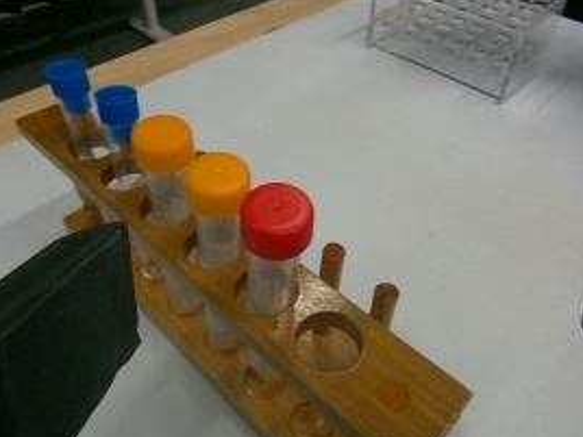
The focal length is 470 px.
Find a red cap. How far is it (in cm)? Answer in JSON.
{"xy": [279, 214], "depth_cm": 13.6}
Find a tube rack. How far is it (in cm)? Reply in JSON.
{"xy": [364, 401], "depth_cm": 14.1}
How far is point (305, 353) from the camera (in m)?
0.161
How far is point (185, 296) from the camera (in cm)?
23.4
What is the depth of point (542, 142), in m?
0.389
